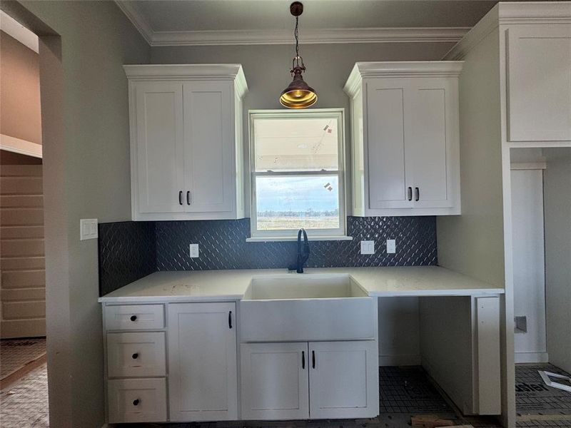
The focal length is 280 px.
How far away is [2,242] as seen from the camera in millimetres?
3018

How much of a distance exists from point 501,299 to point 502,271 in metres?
0.18

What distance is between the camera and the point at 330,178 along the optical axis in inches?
98.8

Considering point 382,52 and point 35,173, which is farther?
point 35,173

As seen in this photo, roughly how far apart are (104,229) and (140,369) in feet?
2.90

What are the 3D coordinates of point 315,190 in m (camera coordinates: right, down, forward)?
(0.27, -0.21, 2.51)

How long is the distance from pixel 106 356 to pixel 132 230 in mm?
832

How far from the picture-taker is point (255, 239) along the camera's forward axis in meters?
2.41

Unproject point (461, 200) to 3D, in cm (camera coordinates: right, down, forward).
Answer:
(132, -10, 210)

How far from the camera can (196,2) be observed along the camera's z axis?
2043 mm

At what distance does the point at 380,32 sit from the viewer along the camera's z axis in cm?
241

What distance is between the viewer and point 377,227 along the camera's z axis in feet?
8.11

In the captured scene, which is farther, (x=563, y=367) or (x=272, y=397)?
(x=563, y=367)

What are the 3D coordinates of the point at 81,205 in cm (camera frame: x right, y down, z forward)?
(-114, -5, 156)

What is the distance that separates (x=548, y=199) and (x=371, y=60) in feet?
6.17

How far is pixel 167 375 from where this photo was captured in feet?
5.58

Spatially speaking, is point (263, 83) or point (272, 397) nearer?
point (272, 397)

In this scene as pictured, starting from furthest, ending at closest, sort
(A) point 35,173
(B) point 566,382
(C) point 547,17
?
(A) point 35,173
(B) point 566,382
(C) point 547,17

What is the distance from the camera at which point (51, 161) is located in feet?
4.70

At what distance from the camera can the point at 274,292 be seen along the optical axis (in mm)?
2262

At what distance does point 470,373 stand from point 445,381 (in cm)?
39

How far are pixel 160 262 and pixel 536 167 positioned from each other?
3.27 m

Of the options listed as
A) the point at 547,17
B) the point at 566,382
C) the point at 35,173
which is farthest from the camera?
the point at 35,173
